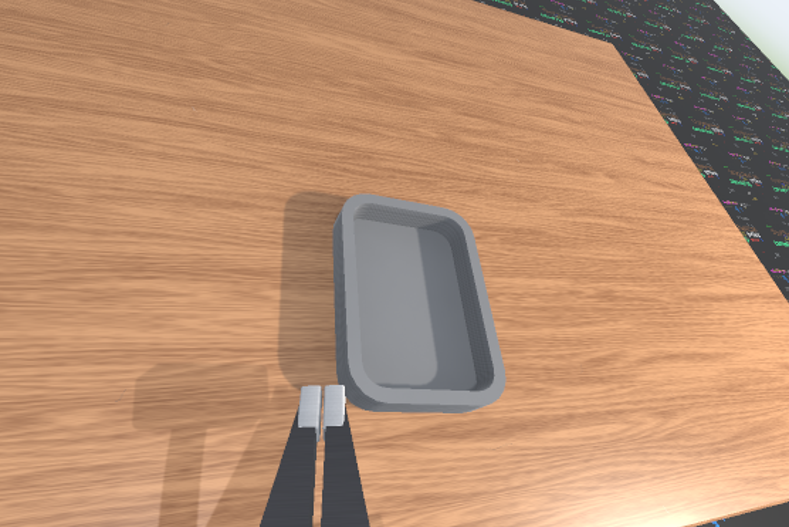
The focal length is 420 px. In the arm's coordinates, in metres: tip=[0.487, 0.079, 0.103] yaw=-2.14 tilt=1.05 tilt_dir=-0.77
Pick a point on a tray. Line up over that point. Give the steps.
Tray: at (412, 310)
Spot straight below the gripper: (282, 430)
Offset right in the image ≈ 0.081 m
Offset up in the image ≈ 0.076 m
Image right, in the arm's axes = (cos(yaw), sin(yaw)) = (cos(-2.14), sin(-2.14)) = (-0.539, -0.842)
Image up, in the arm's axes = (-sin(yaw), cos(yaw)) = (0.842, -0.539)
Move = offset right × image right + offset up × image up = 0.081 × (-0.539, -0.842) + 0.076 × (0.842, -0.539) = (0.020, -0.109) m
Goal = tip + move = (0.487, 0.079) + (0.020, -0.109) = (0.507, -0.030) m
Length of the move = √(0.020² + (-0.109)²) = 0.111 m
Lined up to begin with (within 0.02 m)? 0.111 ≥ 0.02, so no
